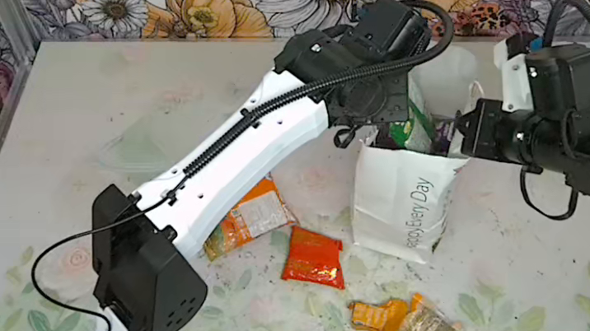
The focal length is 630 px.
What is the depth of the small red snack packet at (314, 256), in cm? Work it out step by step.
Edges: (283, 252), (344, 261)
Actual size ≈ 9.2 cm
Size in the image = √((344 − 283)² + (261 − 252)²) = 62 px
Distance = focal length × actual size ÷ size in the image = 630 × 9.2 ÷ 62 = 93.5 cm
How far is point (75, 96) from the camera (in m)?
1.141
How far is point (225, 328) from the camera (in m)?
0.877
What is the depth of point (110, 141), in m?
1.080
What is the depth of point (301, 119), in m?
0.549
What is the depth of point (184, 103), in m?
1.133
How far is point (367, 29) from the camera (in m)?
0.628
